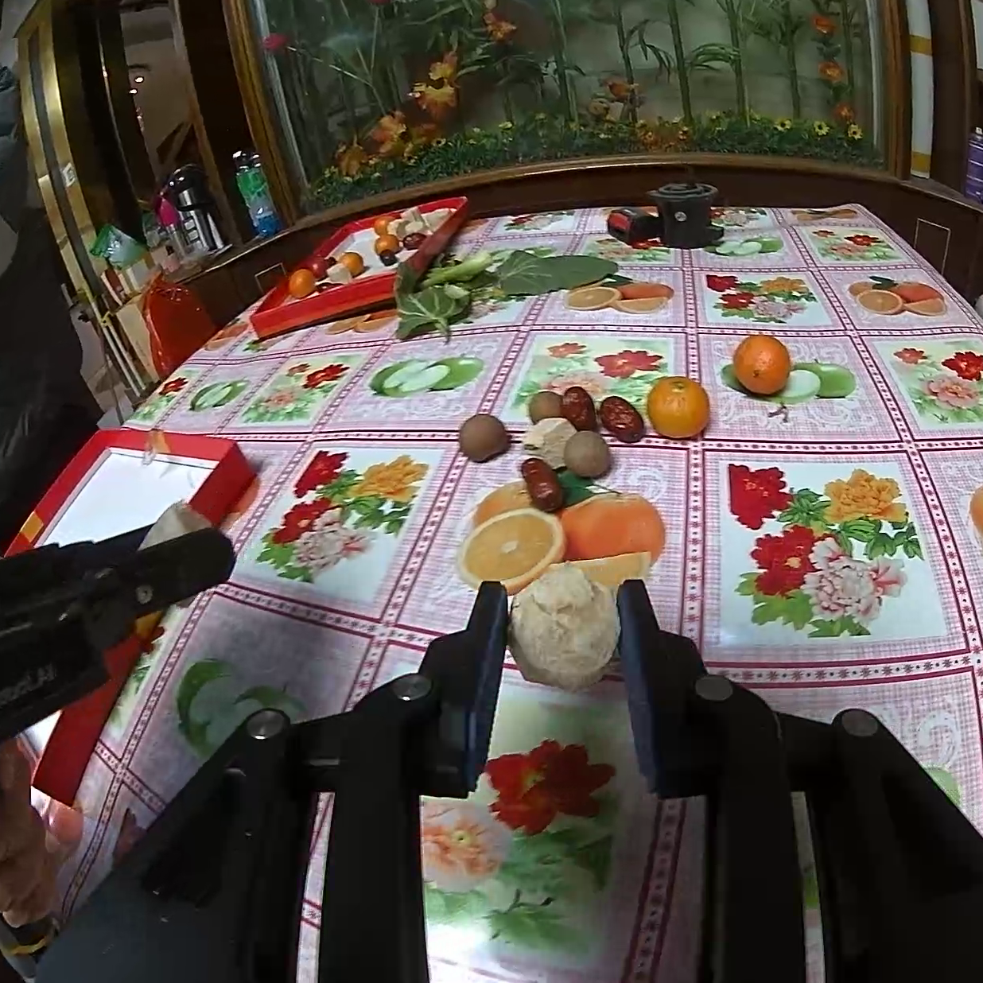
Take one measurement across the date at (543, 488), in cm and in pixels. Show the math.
Physical span ≈ 2.8 cm
Endpoints: (533, 457), (552, 512)
Span in the image = √((552 − 533)² + (512 − 457)²) = 58 px
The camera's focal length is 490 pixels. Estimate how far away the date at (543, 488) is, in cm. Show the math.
Distance from the camera = focal length × physical span / span in the image = 490 × 2.8 / 58 = 23.7 cm
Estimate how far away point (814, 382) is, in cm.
26.5
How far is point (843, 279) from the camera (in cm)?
35.5
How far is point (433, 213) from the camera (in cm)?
57.4
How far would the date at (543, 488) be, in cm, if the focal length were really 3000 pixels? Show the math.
Distance from the camera = focal length × physical span / span in the image = 3000 × 2.8 / 58 = 144.8 cm
